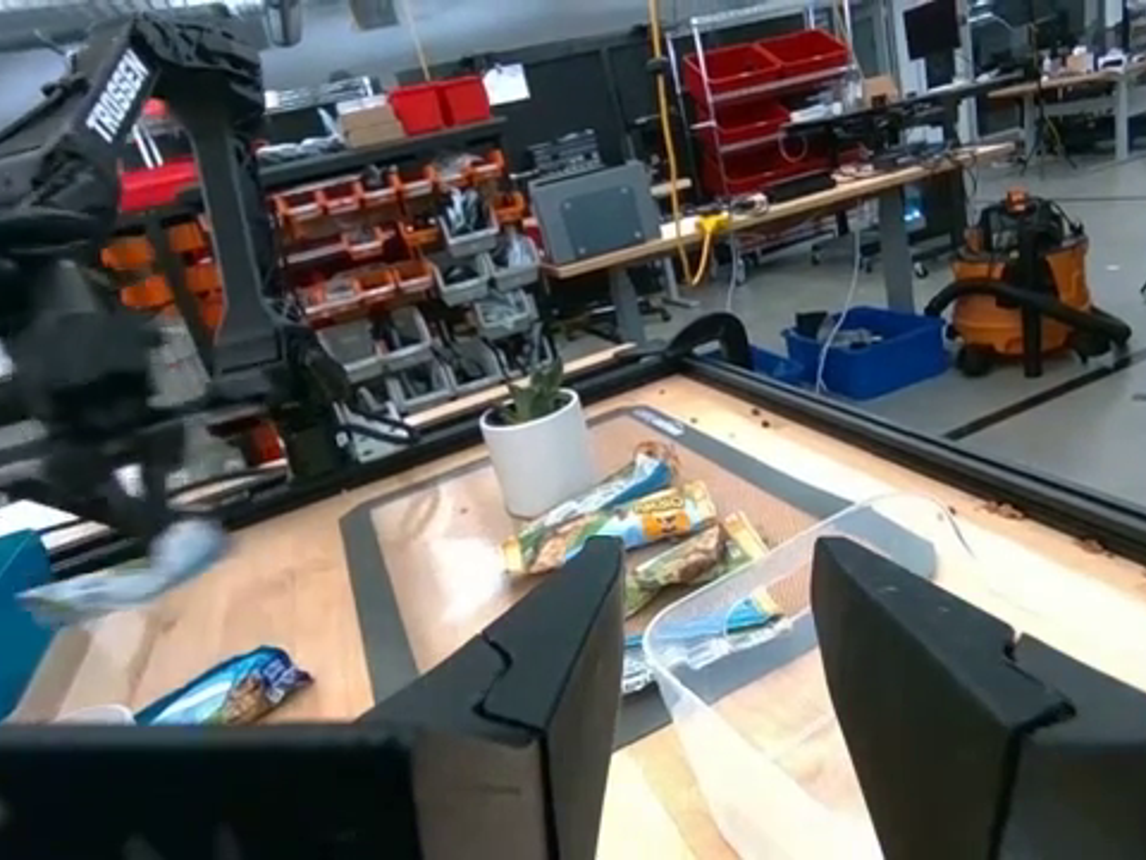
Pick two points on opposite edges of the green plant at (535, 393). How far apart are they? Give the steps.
True size ≈ 5.2 cm
Edge pixels: (500, 411), (562, 380)
Apparent size = √((562 − 500)² + (411 − 380)²) = 69 px
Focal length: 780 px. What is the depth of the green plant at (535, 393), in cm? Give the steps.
Depth = focal length × true size ÷ apparent size = 780 × 5.2 ÷ 69 = 58.8 cm
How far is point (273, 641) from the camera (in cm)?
48.5
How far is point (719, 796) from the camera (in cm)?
26.8
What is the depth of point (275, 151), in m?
2.098
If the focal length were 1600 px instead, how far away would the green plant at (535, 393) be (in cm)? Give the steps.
Depth = focal length × true size ÷ apparent size = 1600 × 5.2 ÷ 69 = 120.6 cm
